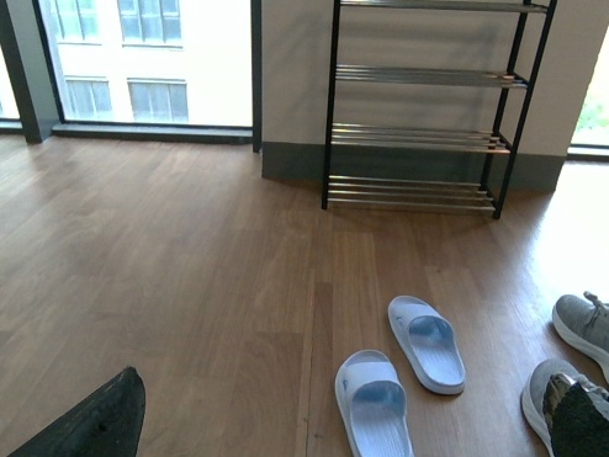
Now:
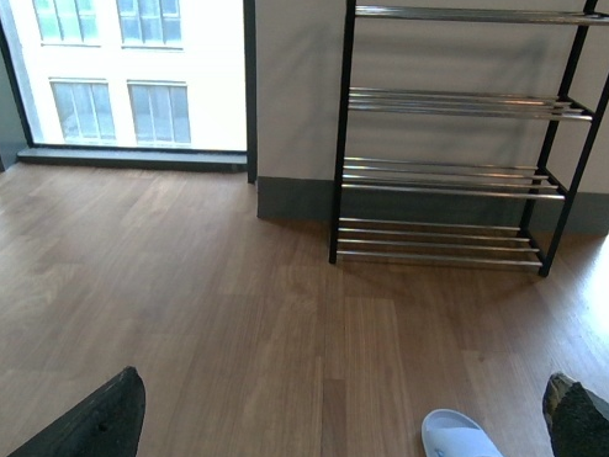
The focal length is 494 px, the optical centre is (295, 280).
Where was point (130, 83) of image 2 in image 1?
[130, 80]
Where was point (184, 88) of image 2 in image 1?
[183, 85]
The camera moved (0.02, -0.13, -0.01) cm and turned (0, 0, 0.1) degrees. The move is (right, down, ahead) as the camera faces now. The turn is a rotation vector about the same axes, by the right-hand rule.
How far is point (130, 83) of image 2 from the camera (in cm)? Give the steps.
Same point in image 1: (130, 80)
Lens distortion: small
Without the rotation = (130, 80) rotated by (0, 0, -0.1) degrees = (130, 80)
Shift in y = 80 − 83 = -3 px, too small to triangulate
Depth by eye ≈ 180.9 cm
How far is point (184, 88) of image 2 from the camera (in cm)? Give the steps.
Same point in image 1: (183, 85)
Lens distortion: small
Without the rotation = (183, 85) rotated by (0, 0, -0.1) degrees = (183, 85)
Shift in y = 85 − 88 = -3 px, too small to triangulate
Depth by eye ≈ 179.3 cm
